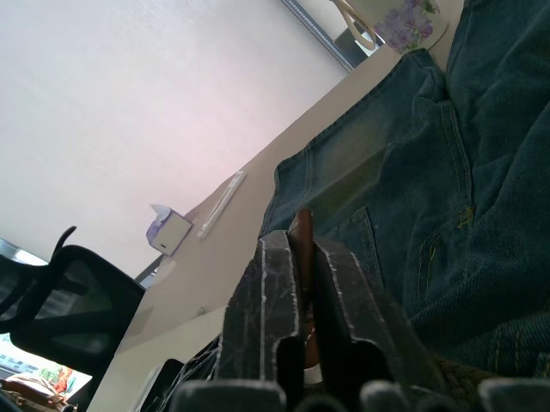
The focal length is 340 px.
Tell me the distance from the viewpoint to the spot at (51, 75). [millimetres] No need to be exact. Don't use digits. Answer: Nine hundred twenty-four millimetres.
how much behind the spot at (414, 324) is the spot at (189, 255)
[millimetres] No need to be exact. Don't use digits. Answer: Five hundred twenty-four millimetres.
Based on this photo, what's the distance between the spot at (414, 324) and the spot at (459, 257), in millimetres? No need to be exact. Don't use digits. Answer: Forty-eight millimetres.
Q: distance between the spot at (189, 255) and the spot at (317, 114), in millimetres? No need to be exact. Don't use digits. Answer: Three hundred eighty-six millimetres.
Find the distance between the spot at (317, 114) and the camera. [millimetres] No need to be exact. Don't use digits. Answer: Six hundred twelve millimetres.
